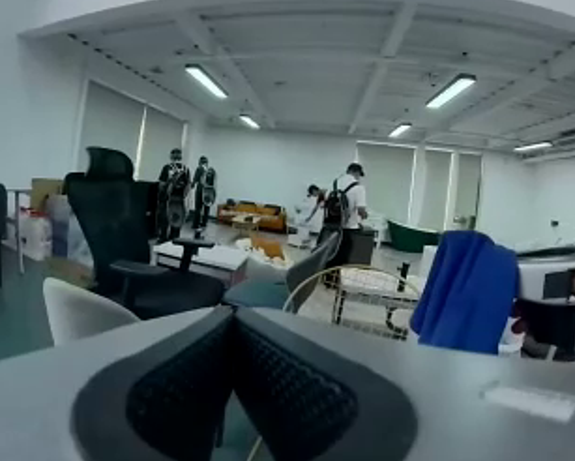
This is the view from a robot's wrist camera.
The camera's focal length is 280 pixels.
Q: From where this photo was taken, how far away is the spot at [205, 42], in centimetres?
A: 234.6 centimetres
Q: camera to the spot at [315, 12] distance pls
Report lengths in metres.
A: 2.016 metres
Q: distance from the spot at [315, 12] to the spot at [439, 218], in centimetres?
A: 432.8 centimetres
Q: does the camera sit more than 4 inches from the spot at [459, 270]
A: yes
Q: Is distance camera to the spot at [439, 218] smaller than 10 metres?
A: yes
